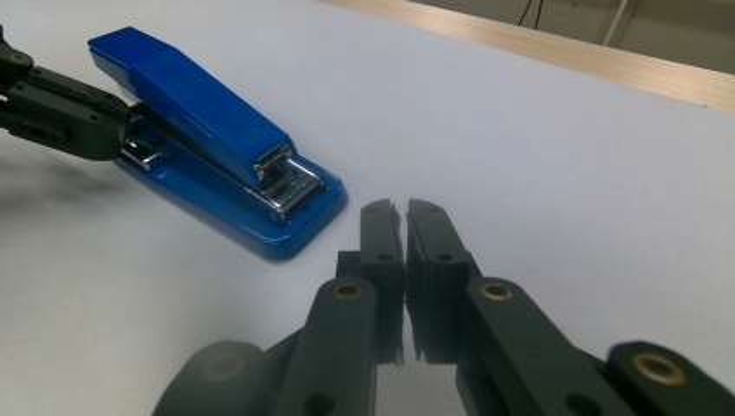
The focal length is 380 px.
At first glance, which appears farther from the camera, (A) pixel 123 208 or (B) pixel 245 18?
(B) pixel 245 18

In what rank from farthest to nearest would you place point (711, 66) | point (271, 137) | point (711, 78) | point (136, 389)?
point (711, 66), point (711, 78), point (271, 137), point (136, 389)

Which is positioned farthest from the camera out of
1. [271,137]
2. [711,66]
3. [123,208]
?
[711,66]

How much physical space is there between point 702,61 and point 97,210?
1.508 m

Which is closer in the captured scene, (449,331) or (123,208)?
(449,331)

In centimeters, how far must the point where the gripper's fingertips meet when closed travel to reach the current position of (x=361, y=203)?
6.6

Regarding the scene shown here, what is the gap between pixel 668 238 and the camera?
159 mm

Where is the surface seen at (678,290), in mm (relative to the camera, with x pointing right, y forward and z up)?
(119, 142, -31)

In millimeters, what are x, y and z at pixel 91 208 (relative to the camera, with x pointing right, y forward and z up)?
(-132, 179, 0)

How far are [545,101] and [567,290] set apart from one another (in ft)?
0.443

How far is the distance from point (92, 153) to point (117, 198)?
0.024 meters

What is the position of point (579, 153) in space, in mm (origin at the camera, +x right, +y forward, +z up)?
(113, 197, 29)

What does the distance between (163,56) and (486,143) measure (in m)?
0.162

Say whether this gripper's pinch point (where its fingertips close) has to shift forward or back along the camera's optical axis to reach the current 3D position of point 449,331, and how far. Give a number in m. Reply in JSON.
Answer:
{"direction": "back", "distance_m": 0.039}

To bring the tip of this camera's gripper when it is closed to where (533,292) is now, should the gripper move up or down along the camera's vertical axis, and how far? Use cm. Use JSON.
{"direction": "down", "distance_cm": 2.4}

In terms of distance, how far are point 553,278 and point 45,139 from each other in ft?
0.728

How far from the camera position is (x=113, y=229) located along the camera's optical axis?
0.170m

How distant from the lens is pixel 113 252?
0.161 metres

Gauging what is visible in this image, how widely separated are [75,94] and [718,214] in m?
0.292

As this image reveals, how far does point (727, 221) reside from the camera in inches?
6.46

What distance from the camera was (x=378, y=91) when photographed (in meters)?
0.243

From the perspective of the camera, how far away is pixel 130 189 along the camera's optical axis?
187 millimetres

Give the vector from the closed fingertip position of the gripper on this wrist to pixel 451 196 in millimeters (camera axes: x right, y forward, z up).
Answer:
(32, 66, 14)

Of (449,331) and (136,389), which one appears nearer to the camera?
(449,331)

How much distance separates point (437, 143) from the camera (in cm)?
20.6

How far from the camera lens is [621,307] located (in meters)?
0.138

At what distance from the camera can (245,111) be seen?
0.156m
